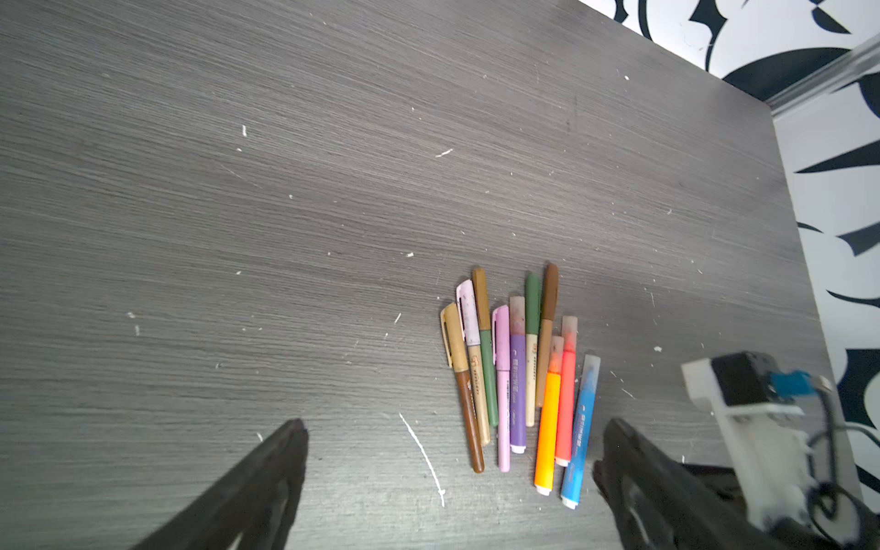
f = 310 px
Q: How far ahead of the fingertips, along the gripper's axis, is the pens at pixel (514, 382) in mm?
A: 151 mm
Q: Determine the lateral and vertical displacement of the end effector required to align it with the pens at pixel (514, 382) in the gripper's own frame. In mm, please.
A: Right by 64 mm / down by 137 mm
